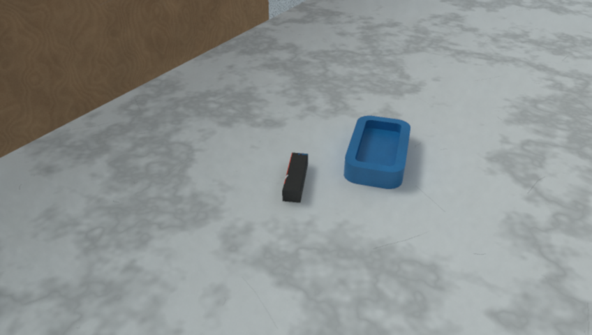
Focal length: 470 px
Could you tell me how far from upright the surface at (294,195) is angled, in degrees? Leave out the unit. 0
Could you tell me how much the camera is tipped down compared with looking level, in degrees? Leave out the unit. 35
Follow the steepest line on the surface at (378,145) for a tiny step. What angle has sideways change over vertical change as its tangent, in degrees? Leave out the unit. 90
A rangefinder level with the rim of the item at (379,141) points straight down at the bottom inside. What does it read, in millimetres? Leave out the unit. 9
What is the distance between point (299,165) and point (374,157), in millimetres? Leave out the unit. 66
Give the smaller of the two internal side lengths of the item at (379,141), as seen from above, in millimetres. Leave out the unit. 32
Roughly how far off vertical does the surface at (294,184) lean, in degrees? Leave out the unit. 90
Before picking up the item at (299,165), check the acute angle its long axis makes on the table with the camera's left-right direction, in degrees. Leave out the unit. 82
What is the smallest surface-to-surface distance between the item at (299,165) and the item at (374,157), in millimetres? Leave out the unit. 31
